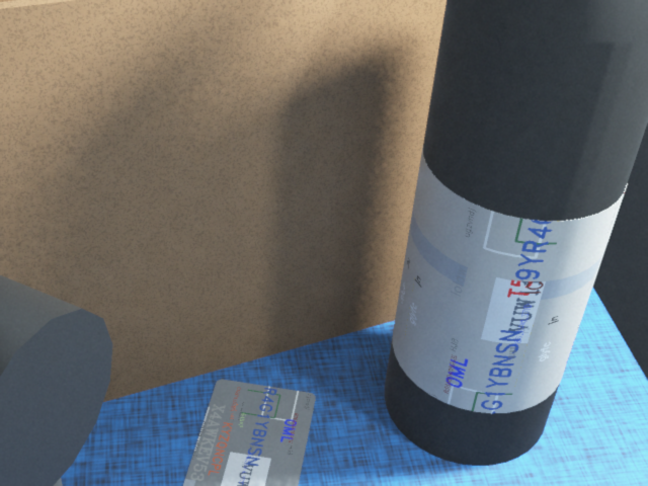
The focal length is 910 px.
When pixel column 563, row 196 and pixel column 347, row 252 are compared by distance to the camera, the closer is pixel column 563, row 196.
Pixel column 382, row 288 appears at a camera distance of 20 inches.
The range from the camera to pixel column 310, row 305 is 20 inches.
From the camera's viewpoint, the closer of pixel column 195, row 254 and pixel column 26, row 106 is pixel column 26, row 106.
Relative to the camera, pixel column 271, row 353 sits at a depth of 20 inches.
